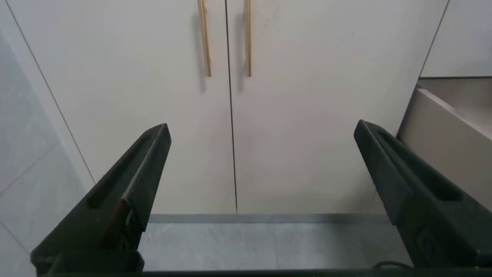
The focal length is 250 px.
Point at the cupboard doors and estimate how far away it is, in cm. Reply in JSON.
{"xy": [307, 92], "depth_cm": 54.8}
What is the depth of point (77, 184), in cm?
67.1
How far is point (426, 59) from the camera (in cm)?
51.0
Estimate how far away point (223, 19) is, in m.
0.463
